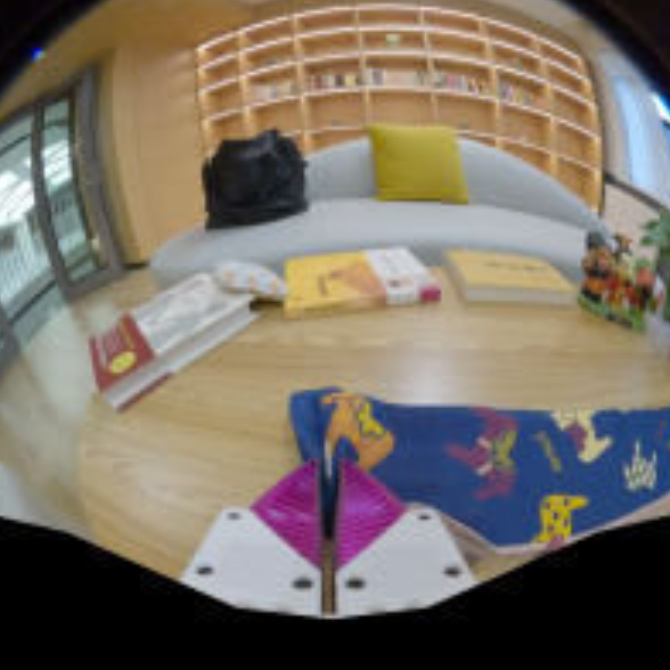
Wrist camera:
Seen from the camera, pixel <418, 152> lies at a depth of 1030 millimetres.
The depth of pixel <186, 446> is 223 millimetres.
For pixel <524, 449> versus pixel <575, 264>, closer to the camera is pixel <524, 449>.
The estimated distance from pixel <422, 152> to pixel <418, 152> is 15 millimetres.
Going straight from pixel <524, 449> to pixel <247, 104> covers 3066 millimetres.
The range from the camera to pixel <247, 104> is 2046 millimetres.
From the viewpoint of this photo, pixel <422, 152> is 1029 millimetres away.
